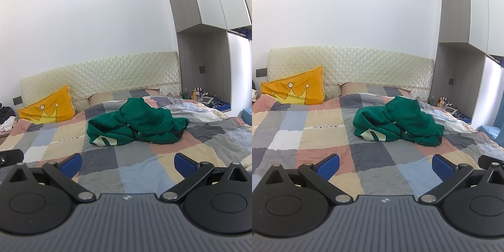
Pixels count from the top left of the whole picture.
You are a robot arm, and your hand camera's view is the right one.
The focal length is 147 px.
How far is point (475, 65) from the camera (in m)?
1.480
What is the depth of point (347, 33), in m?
1.261
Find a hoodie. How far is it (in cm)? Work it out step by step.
Location: (399, 121)
Opposite edges: (354, 115), (437, 123)
Apparent size = √((437 - 354)² + (123 - 115)²) = 83 px
Real size ≈ 47.5 cm
Depth = focal length · real size / apparent size = 147 · 47.5 / 83 = 84.1 cm
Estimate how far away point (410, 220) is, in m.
0.047
